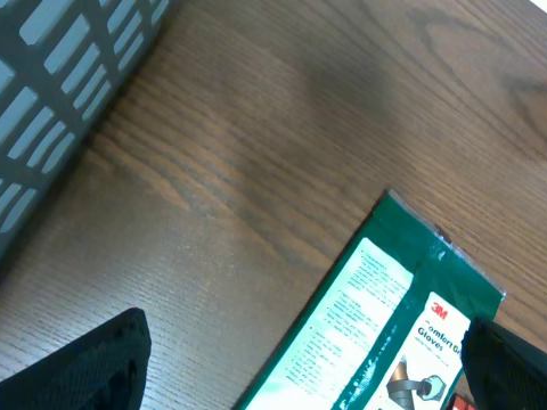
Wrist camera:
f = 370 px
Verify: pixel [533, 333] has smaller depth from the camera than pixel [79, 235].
No

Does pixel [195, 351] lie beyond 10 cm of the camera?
Yes

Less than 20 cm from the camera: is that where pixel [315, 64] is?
No

